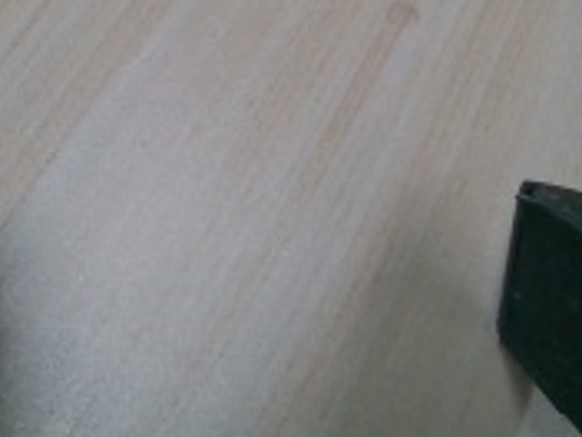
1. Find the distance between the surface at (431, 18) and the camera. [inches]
Its depth is about 5.3 inches.
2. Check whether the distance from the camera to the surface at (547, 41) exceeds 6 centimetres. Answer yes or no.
Yes
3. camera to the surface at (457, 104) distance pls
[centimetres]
The surface at (457, 104) sits about 12.8 centimetres away.
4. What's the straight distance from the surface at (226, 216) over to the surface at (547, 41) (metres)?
My estimate is 0.069 metres.
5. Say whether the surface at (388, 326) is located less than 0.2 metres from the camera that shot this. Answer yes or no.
Yes
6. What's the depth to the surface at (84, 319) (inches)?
I'd estimate 4.0 inches.
